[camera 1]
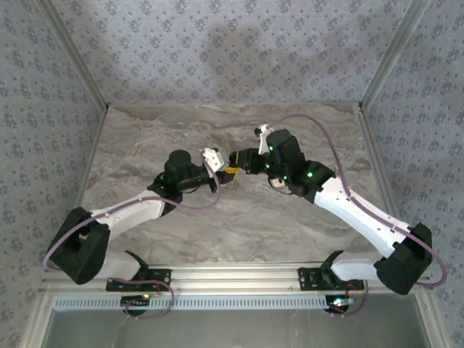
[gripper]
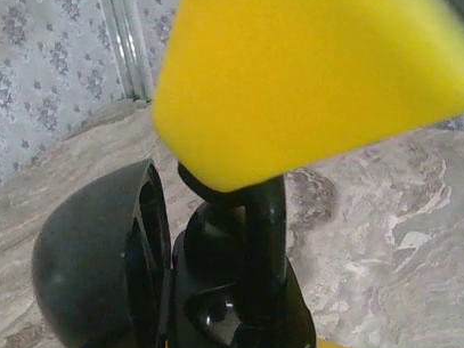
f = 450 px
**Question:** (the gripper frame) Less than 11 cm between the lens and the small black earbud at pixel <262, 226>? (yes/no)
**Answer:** Yes.

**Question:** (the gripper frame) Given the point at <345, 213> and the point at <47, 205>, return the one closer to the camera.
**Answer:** The point at <345, 213>.

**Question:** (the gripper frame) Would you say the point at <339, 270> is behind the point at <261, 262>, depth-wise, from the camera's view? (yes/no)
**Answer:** Yes.

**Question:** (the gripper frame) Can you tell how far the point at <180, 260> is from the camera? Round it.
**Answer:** Approximately 7 cm.

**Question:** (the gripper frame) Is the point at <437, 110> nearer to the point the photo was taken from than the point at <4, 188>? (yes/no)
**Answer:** Yes.

